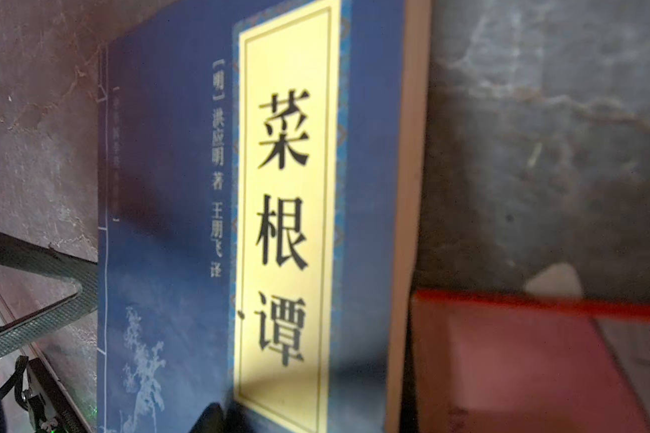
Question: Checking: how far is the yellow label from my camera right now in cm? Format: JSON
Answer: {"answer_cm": 7}

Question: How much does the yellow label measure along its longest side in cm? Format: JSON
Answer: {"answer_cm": 9}

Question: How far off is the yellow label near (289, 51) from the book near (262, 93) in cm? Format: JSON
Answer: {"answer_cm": 1}

